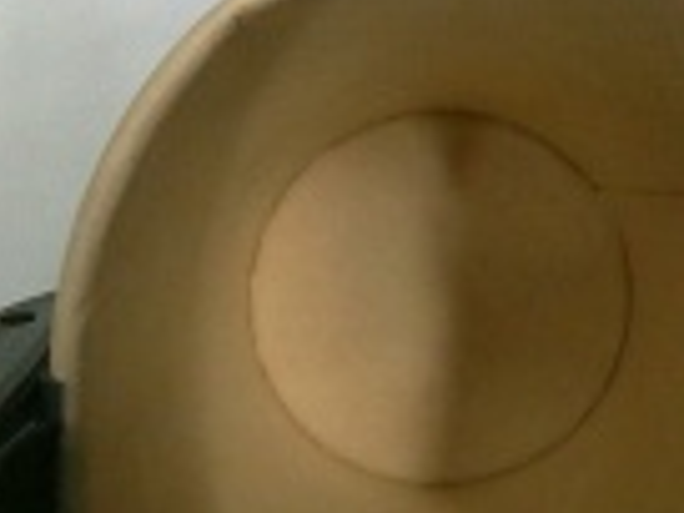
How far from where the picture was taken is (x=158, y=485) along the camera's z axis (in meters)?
0.093

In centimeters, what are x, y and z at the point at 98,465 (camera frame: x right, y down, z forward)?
(-1.7, 1.5, 7.7)

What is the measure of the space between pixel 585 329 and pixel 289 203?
0.139ft

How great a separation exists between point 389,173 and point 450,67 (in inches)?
1.57

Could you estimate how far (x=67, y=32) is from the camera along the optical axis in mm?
173

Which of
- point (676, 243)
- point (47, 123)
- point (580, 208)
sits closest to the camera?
point (676, 243)

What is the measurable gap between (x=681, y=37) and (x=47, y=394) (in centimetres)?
5.0

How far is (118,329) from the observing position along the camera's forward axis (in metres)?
0.080

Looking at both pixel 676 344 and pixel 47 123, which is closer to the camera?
pixel 676 344

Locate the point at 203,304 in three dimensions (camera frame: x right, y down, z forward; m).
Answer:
(-0.014, 0.005, 0.113)

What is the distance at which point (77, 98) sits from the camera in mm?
174

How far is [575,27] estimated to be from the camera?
83 millimetres

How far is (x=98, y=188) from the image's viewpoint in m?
0.070

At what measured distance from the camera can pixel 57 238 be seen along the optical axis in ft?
0.577

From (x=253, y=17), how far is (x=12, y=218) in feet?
0.380

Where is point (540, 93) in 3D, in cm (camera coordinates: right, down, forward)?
(1.9, -1.6, 10.6)

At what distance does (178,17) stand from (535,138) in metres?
0.065

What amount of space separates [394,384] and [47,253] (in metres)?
0.063

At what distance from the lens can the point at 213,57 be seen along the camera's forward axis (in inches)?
2.78

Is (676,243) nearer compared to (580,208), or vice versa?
(676,243)

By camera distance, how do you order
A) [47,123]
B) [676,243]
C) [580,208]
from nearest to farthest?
[676,243], [580,208], [47,123]

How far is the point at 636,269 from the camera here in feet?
0.437
